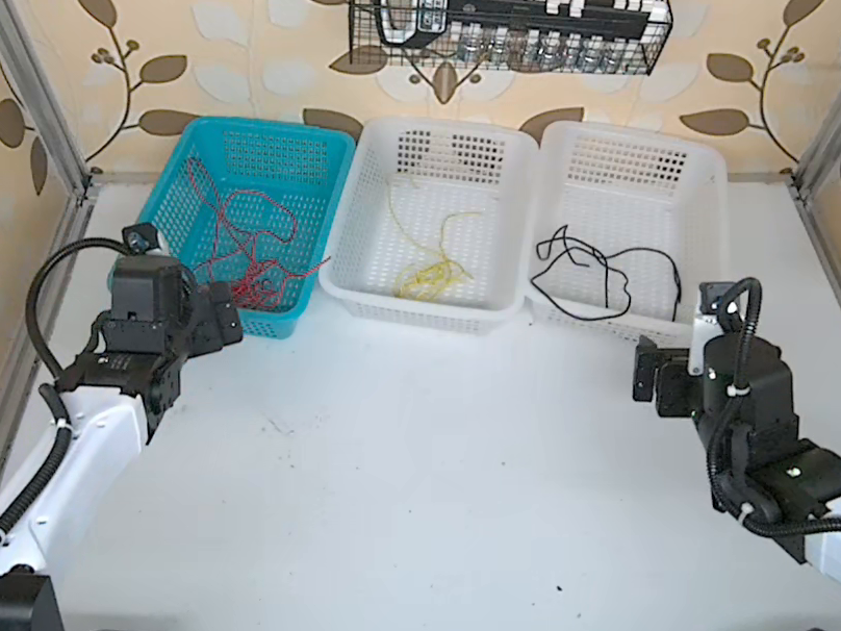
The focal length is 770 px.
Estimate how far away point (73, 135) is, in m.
1.206
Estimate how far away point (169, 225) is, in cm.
109.4
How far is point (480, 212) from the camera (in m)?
1.182
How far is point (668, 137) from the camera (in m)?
1.157
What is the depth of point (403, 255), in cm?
112.8
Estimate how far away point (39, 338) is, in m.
0.711
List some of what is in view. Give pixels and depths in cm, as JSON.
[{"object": "black wires", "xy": [608, 257], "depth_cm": 110.3}, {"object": "yellow wires", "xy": [439, 276], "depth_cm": 108.4}, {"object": "black tool with vials", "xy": [532, 19], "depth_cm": 83.8}]
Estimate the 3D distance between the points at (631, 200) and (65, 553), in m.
0.941
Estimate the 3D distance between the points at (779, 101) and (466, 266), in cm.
52.7
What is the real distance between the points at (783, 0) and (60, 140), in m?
1.060
